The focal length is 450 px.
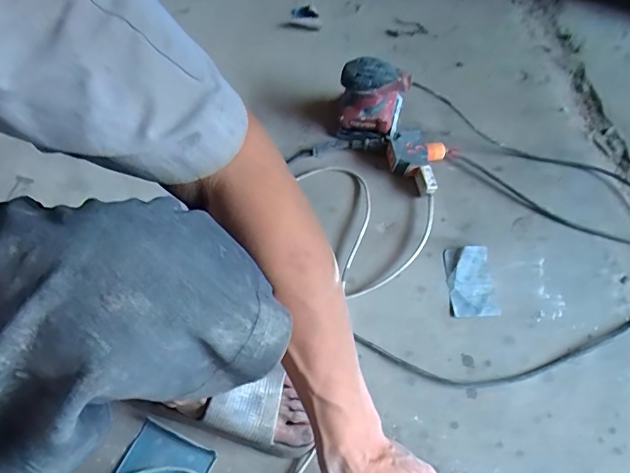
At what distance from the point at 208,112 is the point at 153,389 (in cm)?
14.3

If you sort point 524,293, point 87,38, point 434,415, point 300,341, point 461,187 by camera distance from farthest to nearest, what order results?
point 461,187
point 524,293
point 434,415
point 300,341
point 87,38

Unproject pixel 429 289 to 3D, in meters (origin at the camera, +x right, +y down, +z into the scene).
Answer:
(0.174, 0.082, 0.680)

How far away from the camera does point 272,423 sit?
1.839 ft

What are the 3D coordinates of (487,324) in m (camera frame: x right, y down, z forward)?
(0.253, 0.129, 0.653)

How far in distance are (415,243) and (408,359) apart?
0.185 m

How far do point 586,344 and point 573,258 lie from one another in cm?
12.8

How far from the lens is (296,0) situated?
975mm

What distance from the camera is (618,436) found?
579mm

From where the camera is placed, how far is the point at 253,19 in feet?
3.582

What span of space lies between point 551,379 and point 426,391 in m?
0.171

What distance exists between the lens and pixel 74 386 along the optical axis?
0.197 m

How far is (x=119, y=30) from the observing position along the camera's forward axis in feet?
0.654

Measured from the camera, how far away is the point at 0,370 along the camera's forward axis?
0.212 metres

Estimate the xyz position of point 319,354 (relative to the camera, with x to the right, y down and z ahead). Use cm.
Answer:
(0.3, 7.9, 30.0)

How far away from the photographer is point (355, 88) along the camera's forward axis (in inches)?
29.23

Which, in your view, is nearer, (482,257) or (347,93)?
(482,257)

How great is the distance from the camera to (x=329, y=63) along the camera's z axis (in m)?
0.904

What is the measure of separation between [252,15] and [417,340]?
2.891ft

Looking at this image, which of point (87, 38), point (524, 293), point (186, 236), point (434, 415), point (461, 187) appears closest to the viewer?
point (87, 38)

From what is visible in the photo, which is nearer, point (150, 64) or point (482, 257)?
point (150, 64)

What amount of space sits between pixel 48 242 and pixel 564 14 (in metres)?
0.967

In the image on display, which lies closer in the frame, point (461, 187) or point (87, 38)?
point (87, 38)
